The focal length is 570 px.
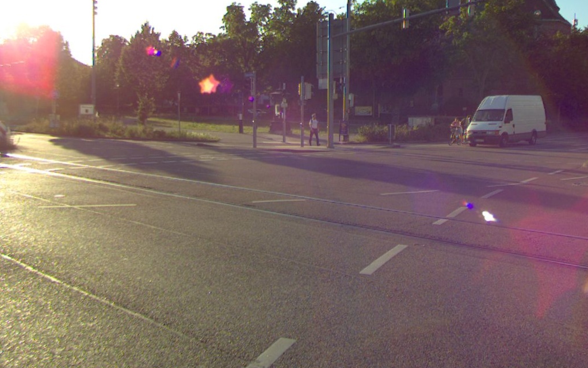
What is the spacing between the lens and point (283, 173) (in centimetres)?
1373

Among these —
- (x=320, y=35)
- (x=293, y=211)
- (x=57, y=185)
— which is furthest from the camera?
(x=320, y=35)

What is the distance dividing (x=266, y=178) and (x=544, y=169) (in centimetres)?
830

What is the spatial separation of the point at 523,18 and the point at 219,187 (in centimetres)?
3893

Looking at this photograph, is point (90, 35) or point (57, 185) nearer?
point (57, 185)

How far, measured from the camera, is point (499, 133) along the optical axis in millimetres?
28922

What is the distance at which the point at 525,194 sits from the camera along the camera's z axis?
10639 millimetres

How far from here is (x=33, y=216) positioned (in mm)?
7784

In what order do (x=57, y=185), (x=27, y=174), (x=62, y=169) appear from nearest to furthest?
(x=57, y=185), (x=27, y=174), (x=62, y=169)

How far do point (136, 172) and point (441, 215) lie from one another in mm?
7733

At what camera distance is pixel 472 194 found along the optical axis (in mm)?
10576

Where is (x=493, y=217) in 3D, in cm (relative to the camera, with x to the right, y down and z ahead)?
(292, 48, 836)

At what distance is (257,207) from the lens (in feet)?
29.9

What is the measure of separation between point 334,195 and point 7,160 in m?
10.5

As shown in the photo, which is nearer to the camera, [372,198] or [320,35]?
[372,198]

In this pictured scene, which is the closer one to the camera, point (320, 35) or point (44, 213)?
point (44, 213)

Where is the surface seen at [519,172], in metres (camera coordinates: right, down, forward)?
(5.89, -0.29, 14.74)

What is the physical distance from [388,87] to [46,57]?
34.0 metres

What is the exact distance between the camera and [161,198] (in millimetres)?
9636

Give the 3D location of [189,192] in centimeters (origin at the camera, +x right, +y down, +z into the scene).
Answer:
(-191, 14, 1063)

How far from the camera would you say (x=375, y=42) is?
2282 inches

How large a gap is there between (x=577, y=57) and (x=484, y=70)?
54.7ft

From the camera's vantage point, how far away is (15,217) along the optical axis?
7630mm
